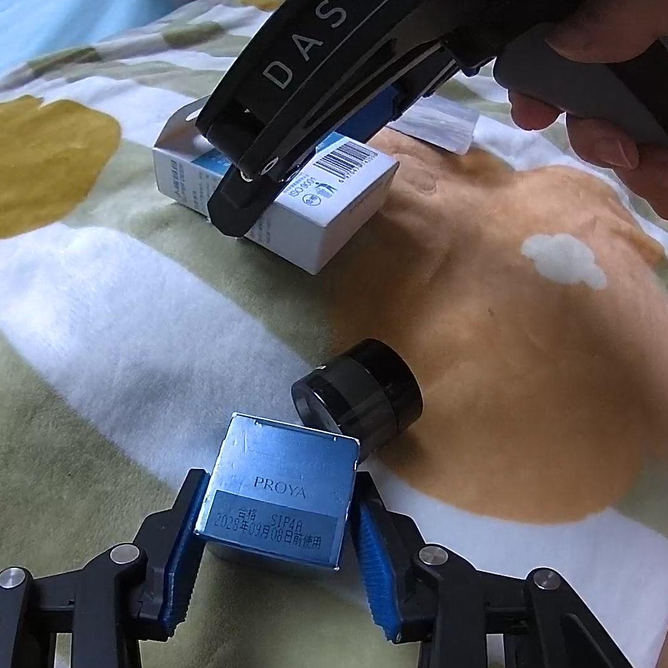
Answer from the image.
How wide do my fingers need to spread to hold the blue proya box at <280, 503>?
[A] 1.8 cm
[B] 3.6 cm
B
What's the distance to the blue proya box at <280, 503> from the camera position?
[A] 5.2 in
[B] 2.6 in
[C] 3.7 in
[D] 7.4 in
C
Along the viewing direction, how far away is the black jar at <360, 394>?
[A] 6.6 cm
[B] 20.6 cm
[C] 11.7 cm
C
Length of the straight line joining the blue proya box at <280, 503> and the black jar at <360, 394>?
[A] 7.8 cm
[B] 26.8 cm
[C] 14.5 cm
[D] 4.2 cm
D
